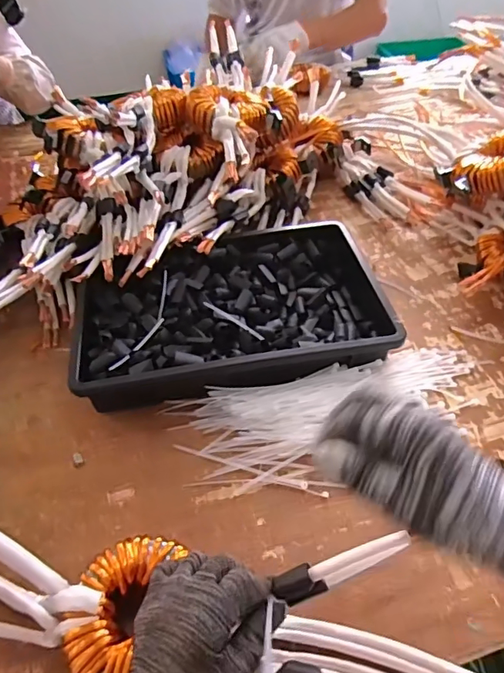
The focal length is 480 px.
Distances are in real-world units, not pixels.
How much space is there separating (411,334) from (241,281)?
232 millimetres

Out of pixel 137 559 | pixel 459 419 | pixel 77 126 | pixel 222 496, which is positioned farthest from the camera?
pixel 77 126

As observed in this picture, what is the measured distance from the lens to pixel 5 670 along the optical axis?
1.246 ft

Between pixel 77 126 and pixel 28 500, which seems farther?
pixel 77 126

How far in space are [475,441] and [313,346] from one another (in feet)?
0.66

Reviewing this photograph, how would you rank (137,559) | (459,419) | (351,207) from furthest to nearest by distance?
(351,207), (459,419), (137,559)

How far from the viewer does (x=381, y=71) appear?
3.958 feet

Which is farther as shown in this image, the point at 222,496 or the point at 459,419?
the point at 459,419

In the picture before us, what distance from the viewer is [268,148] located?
0.79 m

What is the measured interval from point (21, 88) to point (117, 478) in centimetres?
91.0

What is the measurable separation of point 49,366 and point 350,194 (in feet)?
1.88

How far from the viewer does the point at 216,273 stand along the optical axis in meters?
0.65

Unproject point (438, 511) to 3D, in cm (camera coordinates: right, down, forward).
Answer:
(9.9, 9.3, 25.5)

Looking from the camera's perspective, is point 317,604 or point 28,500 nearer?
point 317,604

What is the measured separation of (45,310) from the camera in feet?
2.10

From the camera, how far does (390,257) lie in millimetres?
739

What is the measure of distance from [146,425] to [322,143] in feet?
1.87

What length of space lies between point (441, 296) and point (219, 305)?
31.4 centimetres

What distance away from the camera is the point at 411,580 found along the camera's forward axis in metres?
0.42

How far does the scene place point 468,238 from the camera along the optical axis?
0.75 meters

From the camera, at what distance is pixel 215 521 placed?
465 mm

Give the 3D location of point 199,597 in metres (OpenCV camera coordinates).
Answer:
(-0.035, 0.171, 0.316)

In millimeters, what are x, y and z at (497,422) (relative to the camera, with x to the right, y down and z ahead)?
(270, 95, 530)
